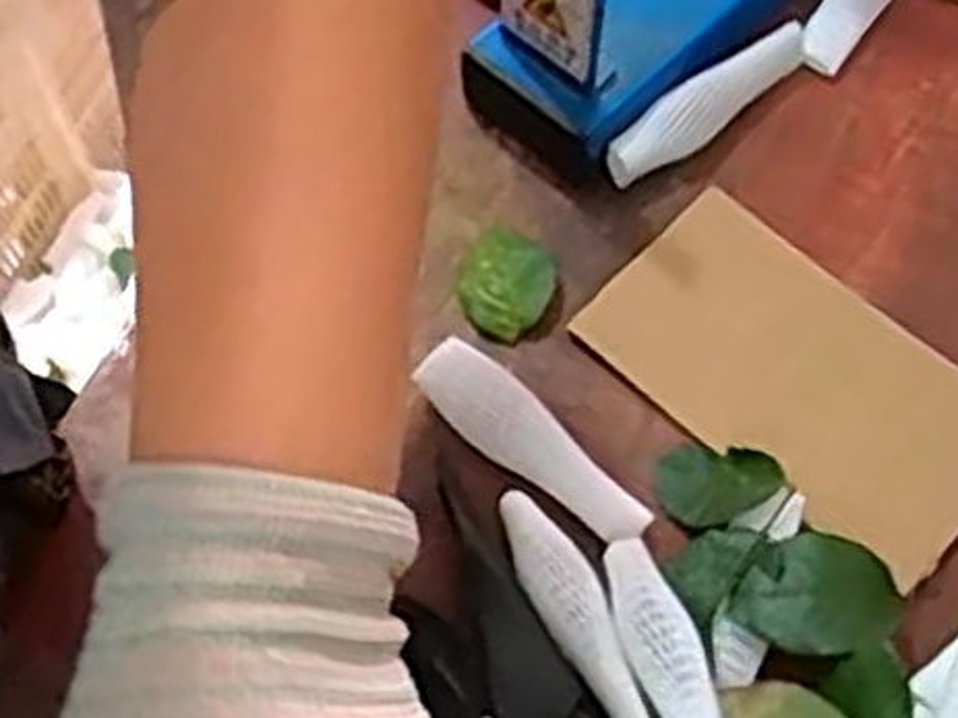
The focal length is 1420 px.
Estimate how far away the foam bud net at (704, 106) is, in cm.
52.0
